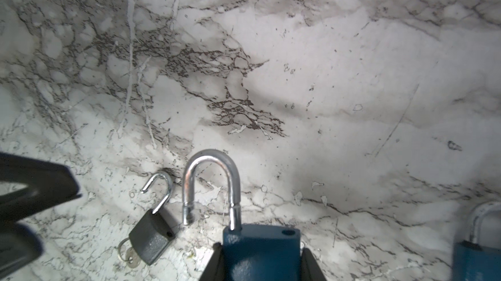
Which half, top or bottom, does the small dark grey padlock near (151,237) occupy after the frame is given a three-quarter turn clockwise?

Bottom.

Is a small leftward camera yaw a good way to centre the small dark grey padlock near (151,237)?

Yes.

